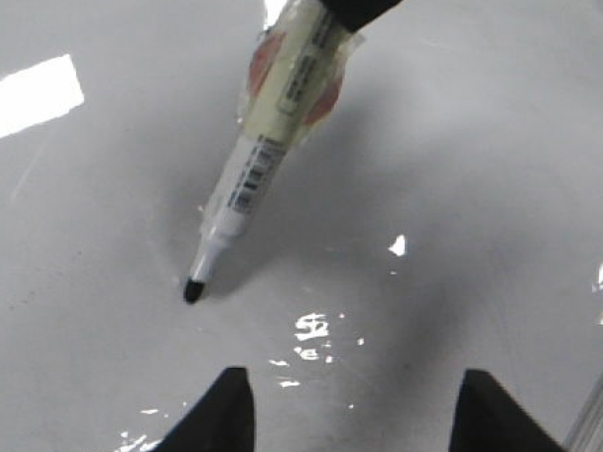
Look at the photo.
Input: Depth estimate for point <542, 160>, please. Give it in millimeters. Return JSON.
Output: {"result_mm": 358}
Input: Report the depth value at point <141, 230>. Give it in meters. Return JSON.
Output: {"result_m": 0.220}
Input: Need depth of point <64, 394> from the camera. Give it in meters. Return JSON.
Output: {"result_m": 0.188}
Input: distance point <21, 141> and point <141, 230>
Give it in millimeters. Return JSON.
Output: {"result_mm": 44}
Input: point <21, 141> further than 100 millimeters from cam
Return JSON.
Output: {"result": true}
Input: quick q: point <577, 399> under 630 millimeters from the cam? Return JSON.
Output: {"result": true}
